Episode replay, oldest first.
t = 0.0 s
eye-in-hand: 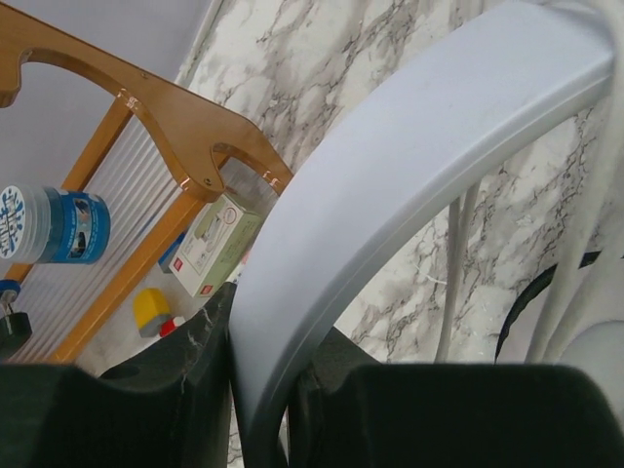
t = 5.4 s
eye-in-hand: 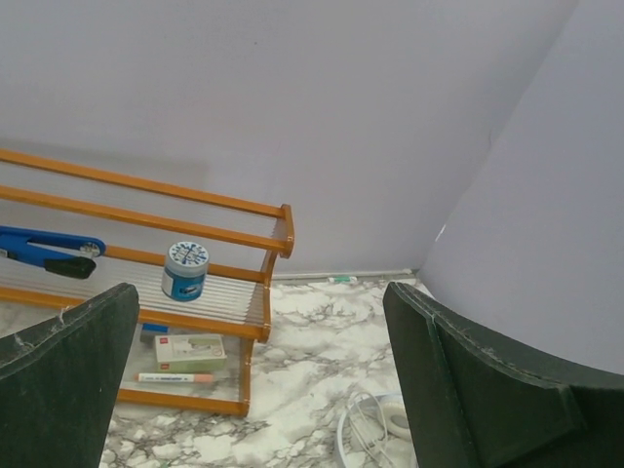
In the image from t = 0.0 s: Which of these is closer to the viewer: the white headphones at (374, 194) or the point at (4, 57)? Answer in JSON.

{"answer": "white headphones at (374, 194)"}

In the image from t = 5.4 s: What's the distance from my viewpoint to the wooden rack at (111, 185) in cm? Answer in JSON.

{"answer_cm": 61.7}

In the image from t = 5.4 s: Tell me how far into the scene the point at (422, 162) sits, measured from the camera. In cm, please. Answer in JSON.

{"answer_cm": 96.5}

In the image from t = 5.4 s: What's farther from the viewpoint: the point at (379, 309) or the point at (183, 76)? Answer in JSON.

{"answer": "point at (379, 309)"}

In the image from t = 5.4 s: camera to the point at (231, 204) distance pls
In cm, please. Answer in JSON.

{"answer_cm": 63.1}

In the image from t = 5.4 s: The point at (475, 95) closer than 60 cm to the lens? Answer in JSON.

{"answer": false}

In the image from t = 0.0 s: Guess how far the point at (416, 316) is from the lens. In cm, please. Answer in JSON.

{"answer_cm": 37.0}

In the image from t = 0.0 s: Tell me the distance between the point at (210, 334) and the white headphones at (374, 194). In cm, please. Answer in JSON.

{"answer_cm": 4.8}

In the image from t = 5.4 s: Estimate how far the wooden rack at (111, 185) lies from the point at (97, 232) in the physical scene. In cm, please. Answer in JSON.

{"answer_cm": 10.1}

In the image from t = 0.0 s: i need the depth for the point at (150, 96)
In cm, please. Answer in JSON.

{"answer_cm": 32.7}

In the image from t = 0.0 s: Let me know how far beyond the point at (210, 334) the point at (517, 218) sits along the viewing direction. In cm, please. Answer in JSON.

{"answer_cm": 24.5}

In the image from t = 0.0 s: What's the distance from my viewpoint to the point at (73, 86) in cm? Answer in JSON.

{"answer_cm": 47.6}

